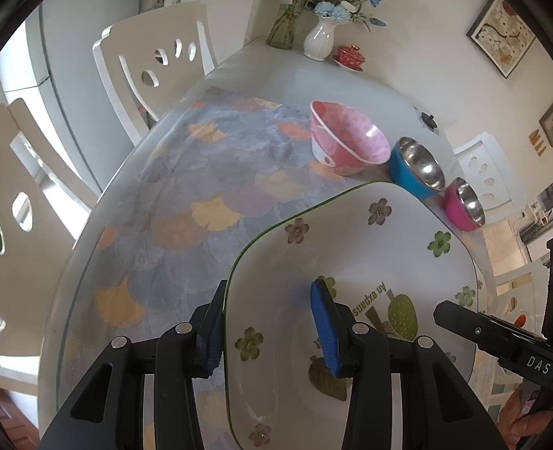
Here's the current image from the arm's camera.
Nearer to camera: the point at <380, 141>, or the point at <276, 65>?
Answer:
the point at <380, 141>
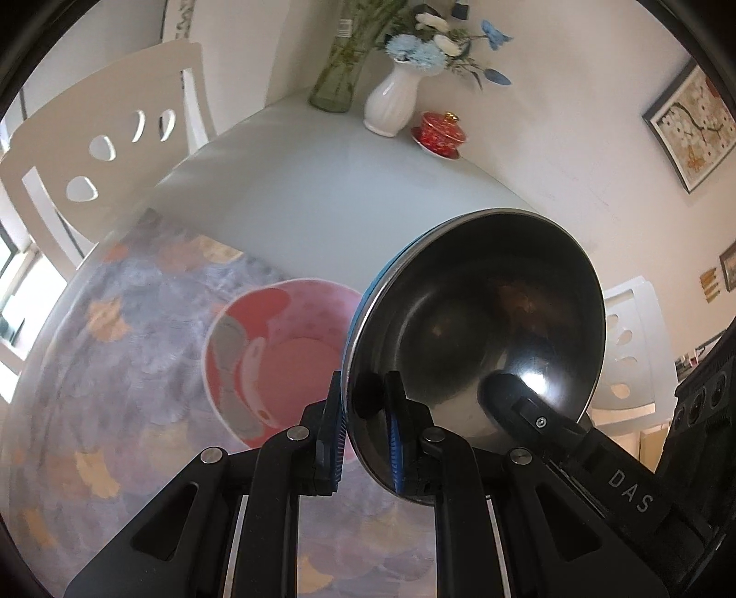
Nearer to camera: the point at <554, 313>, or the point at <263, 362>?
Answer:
the point at <554, 313>
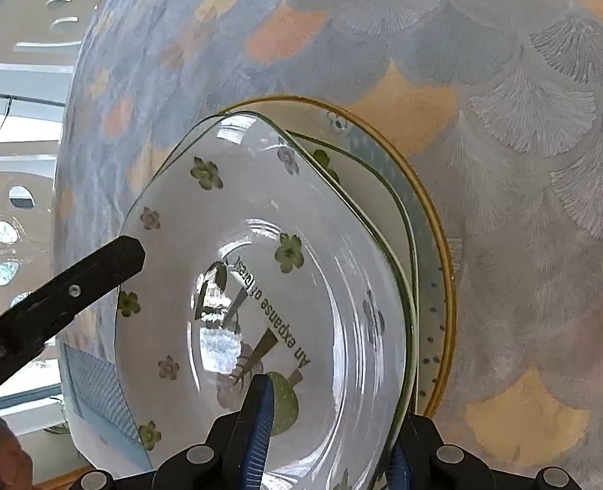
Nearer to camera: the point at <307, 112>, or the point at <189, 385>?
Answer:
the point at <307, 112>
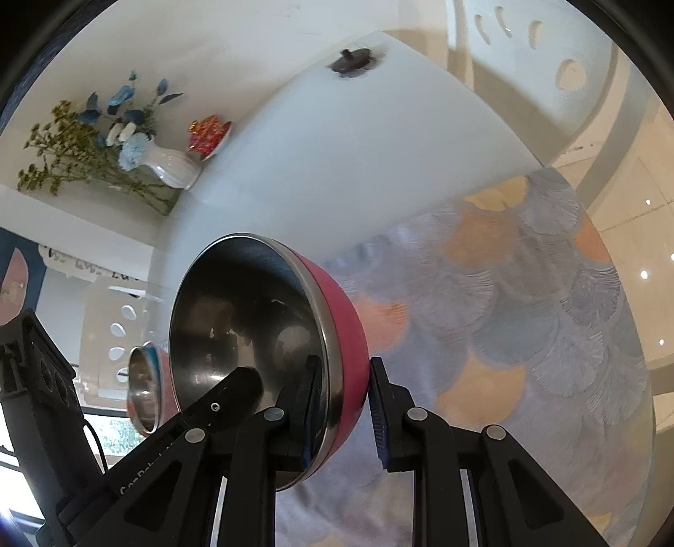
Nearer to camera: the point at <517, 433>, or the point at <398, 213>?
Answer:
the point at <517, 433>
